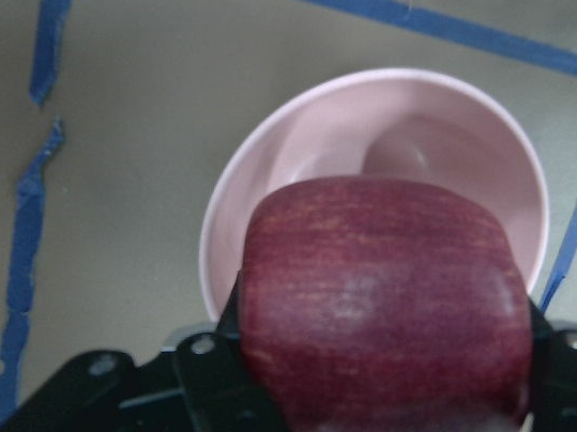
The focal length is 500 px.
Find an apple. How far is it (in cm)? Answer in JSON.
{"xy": [384, 322], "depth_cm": 10.8}
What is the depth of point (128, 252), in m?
0.204
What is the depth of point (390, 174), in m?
0.215
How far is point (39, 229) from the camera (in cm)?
19.3
